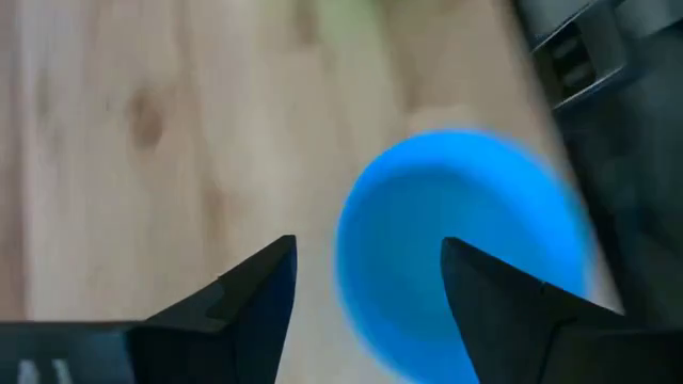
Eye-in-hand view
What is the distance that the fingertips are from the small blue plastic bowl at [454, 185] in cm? 11.0
